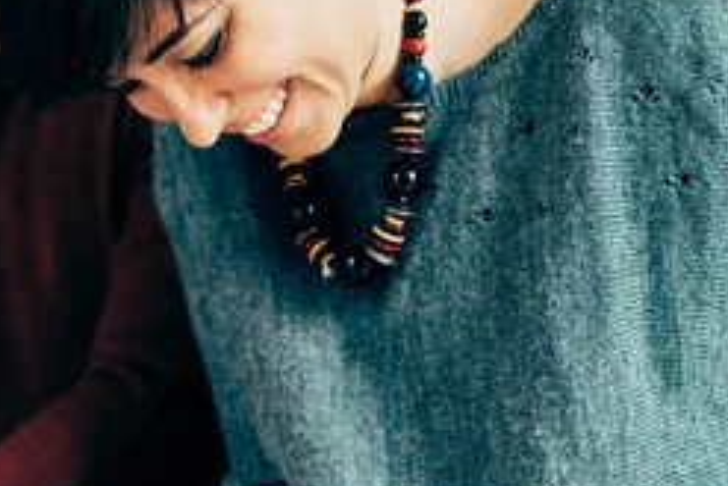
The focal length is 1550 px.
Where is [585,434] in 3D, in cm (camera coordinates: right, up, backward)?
(11, -10, -81)

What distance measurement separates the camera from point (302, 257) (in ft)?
3.06

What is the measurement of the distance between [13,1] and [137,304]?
0.96ft

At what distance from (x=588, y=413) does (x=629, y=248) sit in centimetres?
9

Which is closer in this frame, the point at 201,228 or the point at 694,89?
the point at 694,89

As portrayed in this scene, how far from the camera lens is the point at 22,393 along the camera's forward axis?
1.10 meters

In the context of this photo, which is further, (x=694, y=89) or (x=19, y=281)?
(x=19, y=281)

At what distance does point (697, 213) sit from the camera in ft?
2.64

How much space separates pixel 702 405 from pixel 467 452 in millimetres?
127

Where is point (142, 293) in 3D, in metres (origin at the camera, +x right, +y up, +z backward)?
(-0.15, -0.03, -1.02)

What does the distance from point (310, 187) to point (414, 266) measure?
10cm

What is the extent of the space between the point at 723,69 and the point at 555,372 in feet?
0.57

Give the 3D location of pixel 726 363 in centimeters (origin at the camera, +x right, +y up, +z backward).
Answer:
(18, -6, -81)

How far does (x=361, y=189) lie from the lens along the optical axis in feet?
3.00

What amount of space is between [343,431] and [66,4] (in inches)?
11.4

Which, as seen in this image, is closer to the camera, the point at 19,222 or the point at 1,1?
the point at 1,1

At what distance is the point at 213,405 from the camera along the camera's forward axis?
1.06 m

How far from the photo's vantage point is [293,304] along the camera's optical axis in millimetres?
920

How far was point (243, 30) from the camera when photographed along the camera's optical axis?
0.78 metres

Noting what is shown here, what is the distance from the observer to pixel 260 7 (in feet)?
2.58

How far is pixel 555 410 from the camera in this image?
0.82 meters
